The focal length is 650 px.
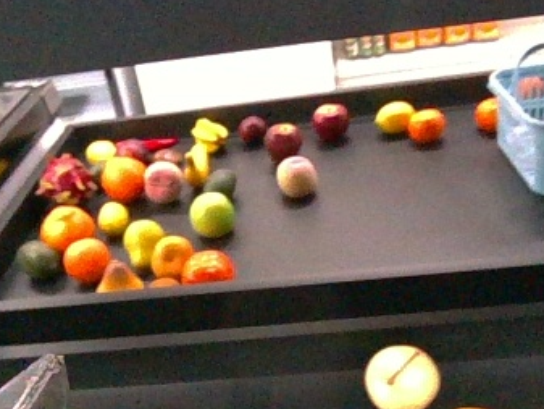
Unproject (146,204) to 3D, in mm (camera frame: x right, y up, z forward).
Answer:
(-307, -1, 1570)

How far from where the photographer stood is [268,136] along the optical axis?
1.776 m

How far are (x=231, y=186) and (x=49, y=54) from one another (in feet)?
4.164

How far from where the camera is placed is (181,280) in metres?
1.205

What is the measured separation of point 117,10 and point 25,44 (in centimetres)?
4.9

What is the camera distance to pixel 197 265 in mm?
1151

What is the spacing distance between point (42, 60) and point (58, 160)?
55.33 inches

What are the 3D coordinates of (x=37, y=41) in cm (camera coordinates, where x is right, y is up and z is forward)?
(-11.2, 7.8, 31.0)

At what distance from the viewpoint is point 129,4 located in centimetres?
30.2

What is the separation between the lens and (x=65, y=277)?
4.088ft

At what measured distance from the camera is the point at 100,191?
1629mm

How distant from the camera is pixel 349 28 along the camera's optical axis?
0.310m

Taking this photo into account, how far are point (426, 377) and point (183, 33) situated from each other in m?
0.627

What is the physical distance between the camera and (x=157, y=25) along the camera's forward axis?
0.307m
